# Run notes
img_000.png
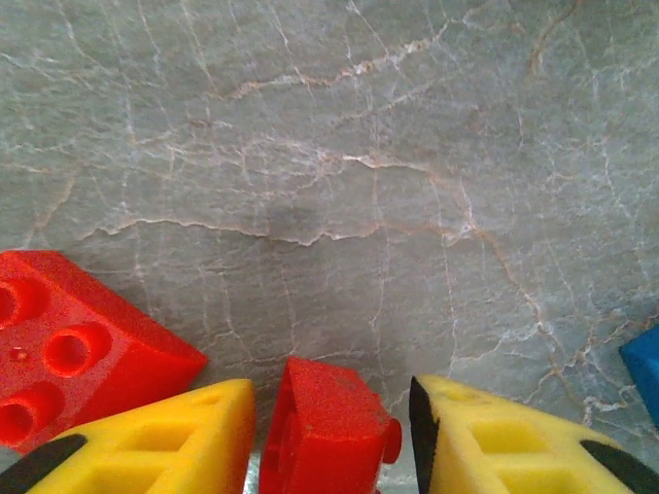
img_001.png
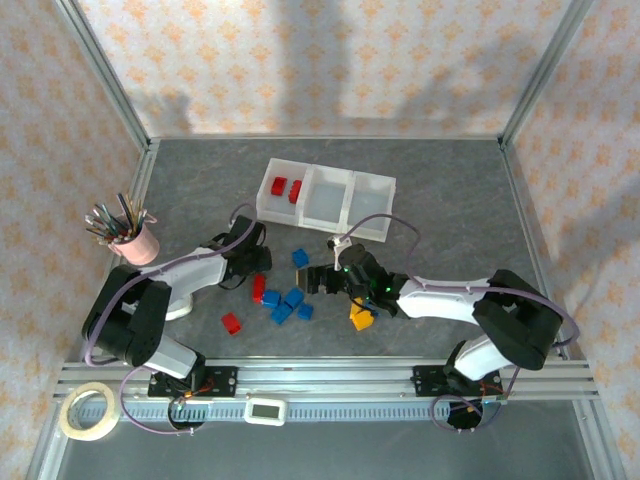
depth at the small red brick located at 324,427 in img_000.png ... 7.1 cm
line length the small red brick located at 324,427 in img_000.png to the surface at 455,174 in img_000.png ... 7.8 cm
